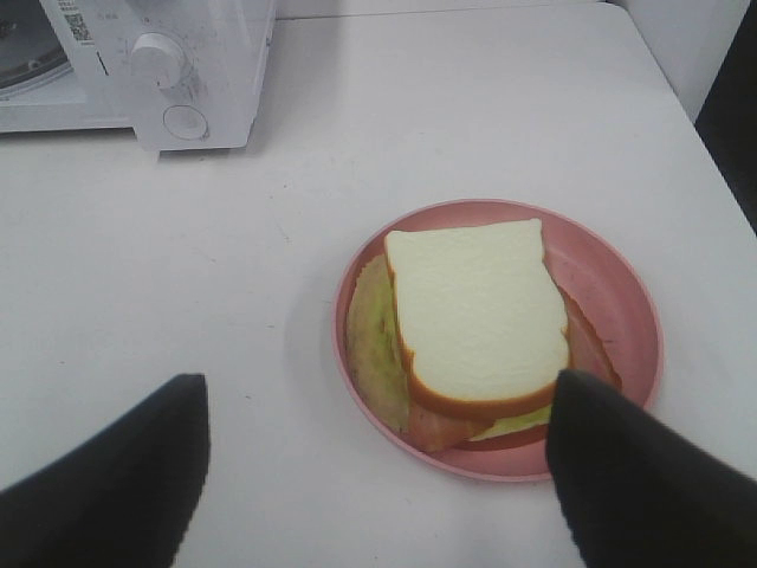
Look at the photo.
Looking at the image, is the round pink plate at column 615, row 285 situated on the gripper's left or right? right
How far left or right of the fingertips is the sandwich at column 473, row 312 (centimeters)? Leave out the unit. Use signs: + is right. 6.2
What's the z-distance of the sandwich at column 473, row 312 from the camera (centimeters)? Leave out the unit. 35.8
